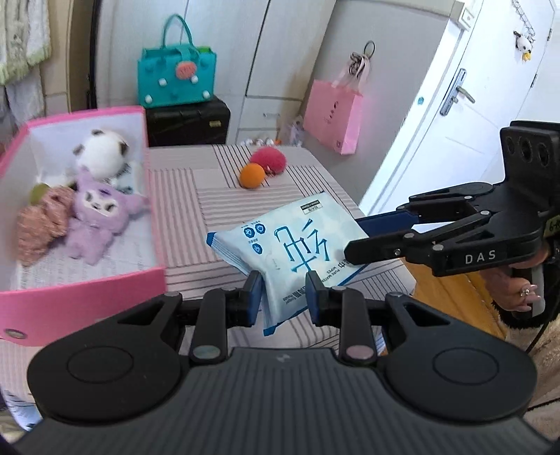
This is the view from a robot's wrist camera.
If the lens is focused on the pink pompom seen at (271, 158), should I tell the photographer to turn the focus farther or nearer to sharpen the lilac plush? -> nearer
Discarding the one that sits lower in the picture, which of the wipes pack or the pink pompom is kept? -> the pink pompom
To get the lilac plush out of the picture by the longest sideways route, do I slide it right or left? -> right
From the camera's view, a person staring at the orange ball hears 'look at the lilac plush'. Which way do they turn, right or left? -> left
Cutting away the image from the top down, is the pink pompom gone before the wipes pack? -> yes
